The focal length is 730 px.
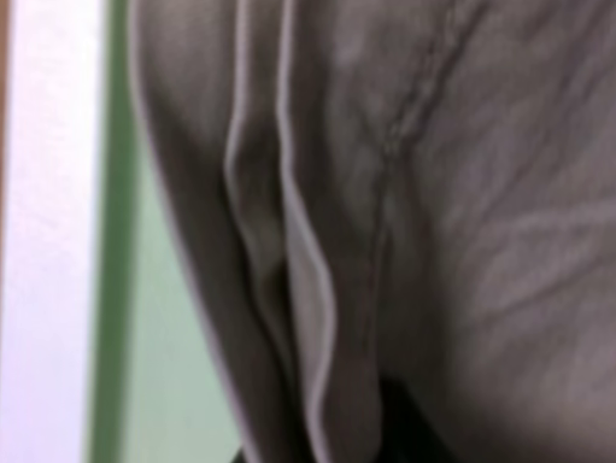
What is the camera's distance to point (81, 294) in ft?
0.725

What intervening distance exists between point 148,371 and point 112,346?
0.014 metres

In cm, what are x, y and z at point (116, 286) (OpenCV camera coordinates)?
(-5.7, 1.6, 21.7)

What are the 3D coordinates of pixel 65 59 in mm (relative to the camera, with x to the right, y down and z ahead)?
(-72, -51, 220)

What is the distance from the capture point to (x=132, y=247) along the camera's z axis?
0.215 meters

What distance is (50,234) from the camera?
0.223 m

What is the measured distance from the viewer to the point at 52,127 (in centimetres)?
22.2

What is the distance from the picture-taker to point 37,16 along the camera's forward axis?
0.731 feet

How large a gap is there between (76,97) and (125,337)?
0.073 meters

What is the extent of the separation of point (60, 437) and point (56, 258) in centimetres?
5.5

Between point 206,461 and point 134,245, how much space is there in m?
0.066

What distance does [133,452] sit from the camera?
217 mm

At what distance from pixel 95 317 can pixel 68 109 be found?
6.3 cm

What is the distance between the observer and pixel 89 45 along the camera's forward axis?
0.218 meters

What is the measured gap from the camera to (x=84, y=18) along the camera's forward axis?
218 mm

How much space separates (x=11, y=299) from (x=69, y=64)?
0.074 metres

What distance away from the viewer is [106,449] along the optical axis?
0.220m

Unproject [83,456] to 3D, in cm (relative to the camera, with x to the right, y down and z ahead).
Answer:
(-6.8, 6.9, 22.3)
